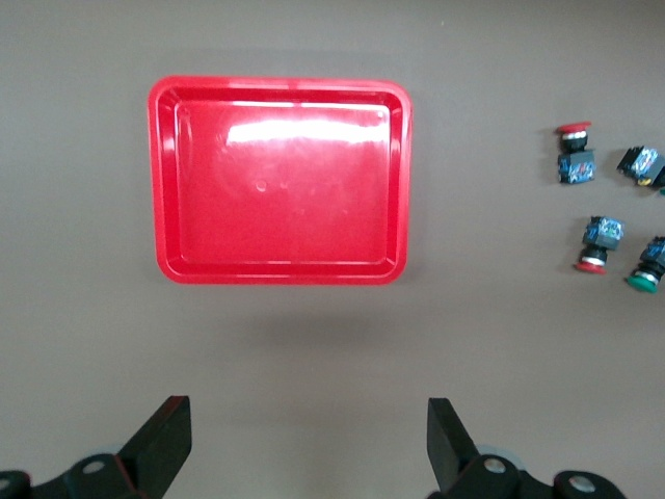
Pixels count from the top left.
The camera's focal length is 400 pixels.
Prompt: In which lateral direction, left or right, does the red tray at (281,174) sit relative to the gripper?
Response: left

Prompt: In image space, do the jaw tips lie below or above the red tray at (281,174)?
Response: below

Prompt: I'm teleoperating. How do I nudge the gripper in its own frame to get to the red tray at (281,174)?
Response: 6.4 cm to the left; 13.6 cm up; 39.2 cm forward

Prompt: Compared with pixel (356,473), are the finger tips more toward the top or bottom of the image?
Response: top

